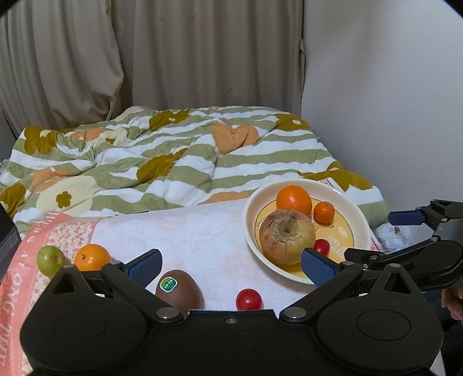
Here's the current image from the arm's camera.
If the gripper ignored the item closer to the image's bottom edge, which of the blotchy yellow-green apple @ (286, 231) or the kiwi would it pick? The blotchy yellow-green apple
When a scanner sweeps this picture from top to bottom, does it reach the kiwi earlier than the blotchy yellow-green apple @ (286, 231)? No
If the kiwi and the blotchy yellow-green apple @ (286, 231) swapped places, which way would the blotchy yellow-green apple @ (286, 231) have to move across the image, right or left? Left
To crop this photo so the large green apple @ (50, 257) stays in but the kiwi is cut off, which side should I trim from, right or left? Right
